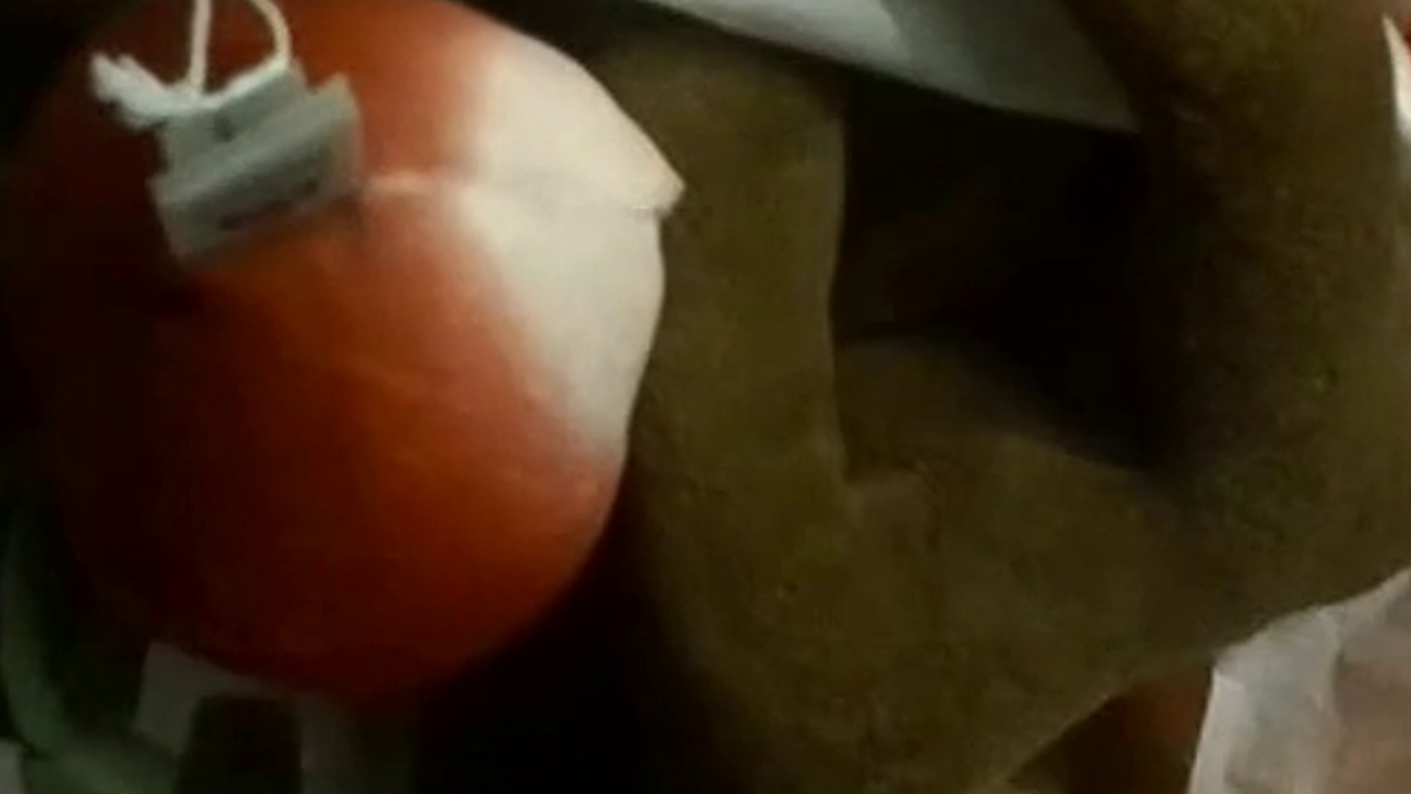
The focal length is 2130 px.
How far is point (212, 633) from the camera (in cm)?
22.9
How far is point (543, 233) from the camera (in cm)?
21.3
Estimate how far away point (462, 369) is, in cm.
21.1
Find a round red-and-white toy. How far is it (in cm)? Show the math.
Pixel: (320, 412)
Endpoints: (1, 259), (634, 403)
Apparent span = √((634 - 1)² + (403 - 259)²) = 649 px
Actual span ≈ 6.8 cm
Depth = focal length × actual span / apparent span = 2130 × 6.8 / 649 = 22.3 cm
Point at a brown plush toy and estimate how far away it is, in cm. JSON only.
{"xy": [899, 612], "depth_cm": 22.9}
